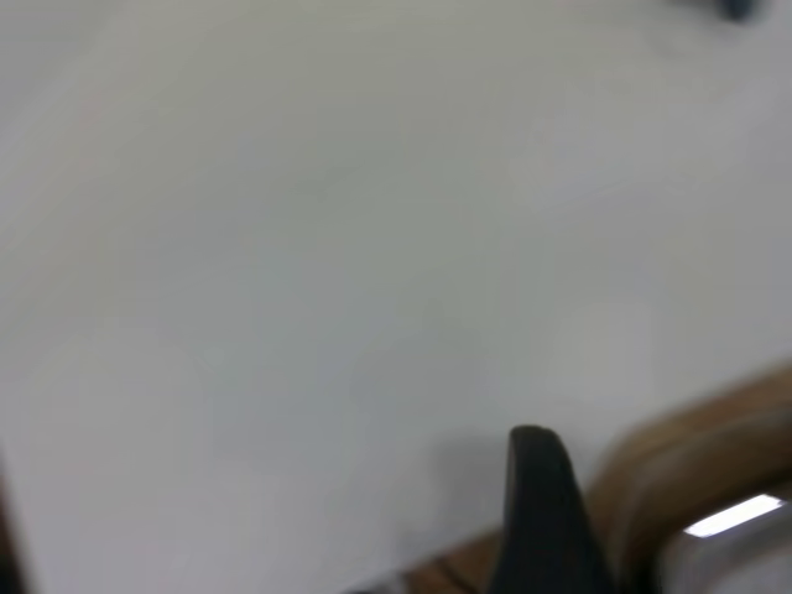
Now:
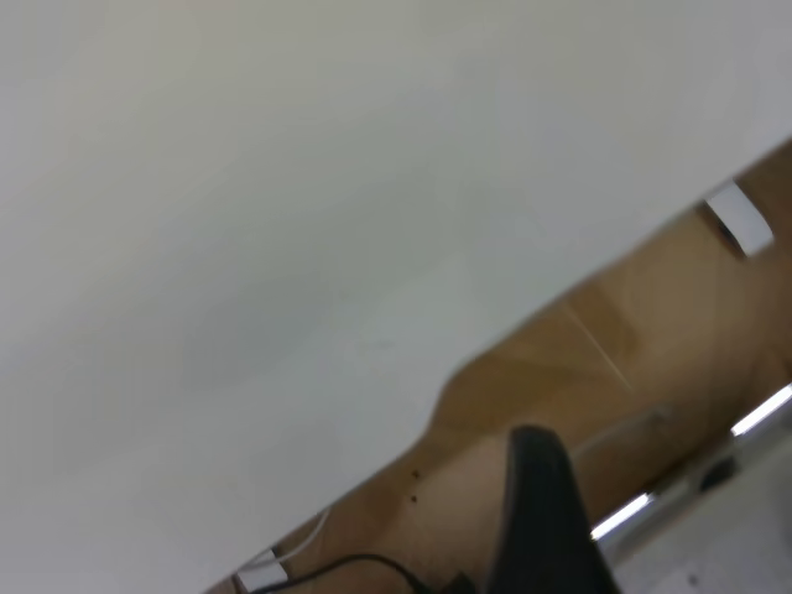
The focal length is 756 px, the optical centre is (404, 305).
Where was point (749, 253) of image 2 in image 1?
out of view
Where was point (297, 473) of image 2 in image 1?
[478, 502]
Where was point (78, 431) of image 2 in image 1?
[310, 438]
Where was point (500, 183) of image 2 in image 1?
[688, 273]
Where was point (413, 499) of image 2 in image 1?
hidden
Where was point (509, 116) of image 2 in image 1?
[706, 210]
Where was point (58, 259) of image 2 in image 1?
[302, 294]
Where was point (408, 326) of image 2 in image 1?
[586, 393]
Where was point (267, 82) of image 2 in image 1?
[486, 154]
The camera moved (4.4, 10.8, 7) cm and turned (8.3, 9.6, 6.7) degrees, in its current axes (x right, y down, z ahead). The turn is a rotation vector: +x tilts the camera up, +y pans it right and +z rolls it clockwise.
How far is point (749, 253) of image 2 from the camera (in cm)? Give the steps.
In image 1: out of view, so can't triangulate
Estimated depth ≈ 130.1 cm
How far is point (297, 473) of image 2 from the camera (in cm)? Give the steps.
In image 1: (478, 502)
Lens distortion: small
Corrected for the turn = (478, 502) rotated by (-8.3, -9.6, -6.7) degrees = (382, 620)
Parallax in y = 620 - 473 = 147 px
Pixels from centre = 620 - 305 = 315 px
Depth = (focal length × move down - pixels from centre × move ahead) / parallax = (756 × 10.8 - 315 × 7) / 147 = (8164.8 - 2205) / 147 = 5959.8 / 147 = 40.5 cm
